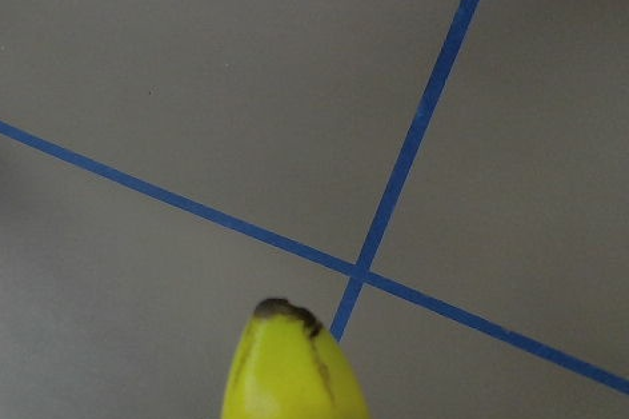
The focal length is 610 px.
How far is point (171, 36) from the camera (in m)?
0.432
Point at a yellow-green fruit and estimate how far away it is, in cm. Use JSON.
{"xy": [293, 395], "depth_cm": 14.1}
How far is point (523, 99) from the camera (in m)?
0.373
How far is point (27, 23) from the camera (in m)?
0.464
